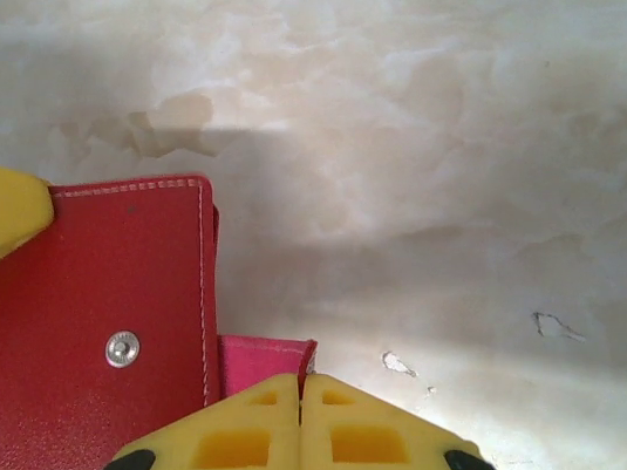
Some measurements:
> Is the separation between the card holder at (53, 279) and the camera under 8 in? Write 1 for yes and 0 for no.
1
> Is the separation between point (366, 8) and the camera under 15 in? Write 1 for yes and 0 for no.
1
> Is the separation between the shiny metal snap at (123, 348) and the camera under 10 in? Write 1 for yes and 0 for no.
1
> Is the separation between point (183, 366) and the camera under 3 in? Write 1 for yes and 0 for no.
0
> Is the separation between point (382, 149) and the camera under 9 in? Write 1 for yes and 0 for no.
1
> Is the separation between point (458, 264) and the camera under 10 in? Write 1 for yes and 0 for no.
1
